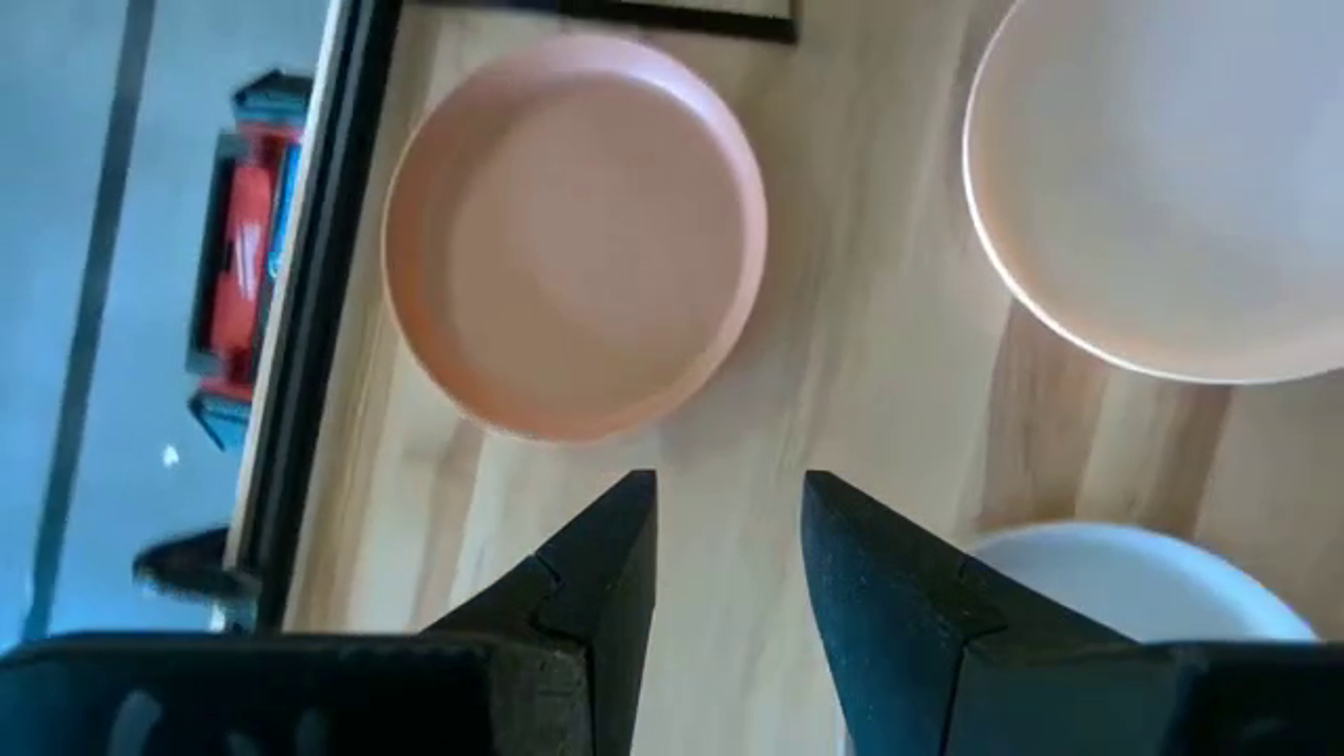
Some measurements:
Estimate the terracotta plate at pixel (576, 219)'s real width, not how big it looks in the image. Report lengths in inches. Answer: Close to 7.3 inches.
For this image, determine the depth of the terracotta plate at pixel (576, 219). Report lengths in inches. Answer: Roughly 12.9 inches from the viewpoint.
